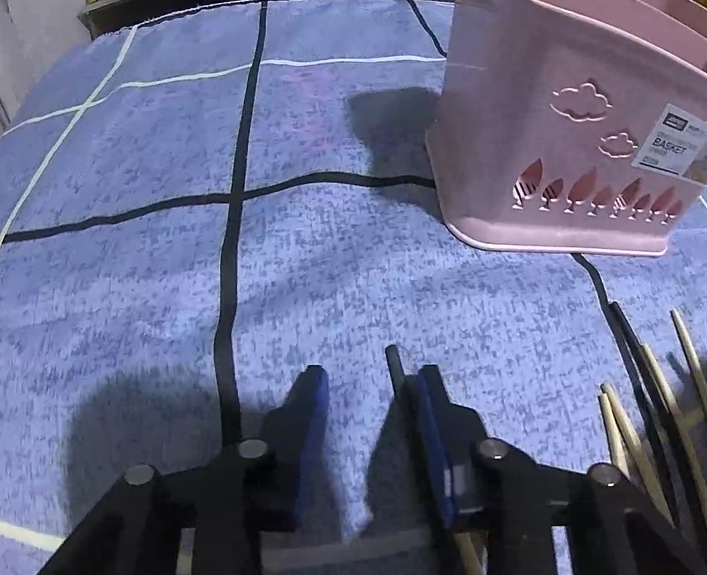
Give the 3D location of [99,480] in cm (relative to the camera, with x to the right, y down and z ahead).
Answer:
(-9.0, 6.8, 9.9)

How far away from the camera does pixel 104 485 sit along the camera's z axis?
0.322 feet

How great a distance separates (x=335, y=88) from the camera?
233mm

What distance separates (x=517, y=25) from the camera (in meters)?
0.088

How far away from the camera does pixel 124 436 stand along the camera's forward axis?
108 millimetres

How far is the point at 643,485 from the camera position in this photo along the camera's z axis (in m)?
0.101

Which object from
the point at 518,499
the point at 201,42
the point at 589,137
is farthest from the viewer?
the point at 201,42

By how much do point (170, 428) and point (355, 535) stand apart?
0.227ft

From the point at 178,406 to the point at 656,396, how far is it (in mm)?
192

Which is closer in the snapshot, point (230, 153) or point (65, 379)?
point (65, 379)

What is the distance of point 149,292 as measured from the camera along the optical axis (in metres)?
0.140

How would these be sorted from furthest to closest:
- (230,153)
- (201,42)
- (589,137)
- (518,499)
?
(201,42)
(230,153)
(589,137)
(518,499)

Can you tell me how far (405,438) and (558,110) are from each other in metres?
0.123

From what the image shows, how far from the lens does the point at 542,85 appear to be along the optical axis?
0.100 m

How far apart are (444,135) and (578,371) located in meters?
0.131

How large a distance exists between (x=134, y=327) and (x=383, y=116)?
178 millimetres

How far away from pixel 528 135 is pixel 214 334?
134 mm

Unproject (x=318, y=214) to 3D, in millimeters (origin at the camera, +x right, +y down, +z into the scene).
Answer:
(-16, -32, 165)

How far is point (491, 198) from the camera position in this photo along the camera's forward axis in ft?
0.486

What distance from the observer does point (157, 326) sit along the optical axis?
13.2 cm

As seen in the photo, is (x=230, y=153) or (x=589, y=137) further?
(x=230, y=153)

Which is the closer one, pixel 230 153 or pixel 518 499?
pixel 518 499

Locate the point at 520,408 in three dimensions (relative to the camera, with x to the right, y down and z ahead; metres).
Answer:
(0.059, 0.044, 0.122)
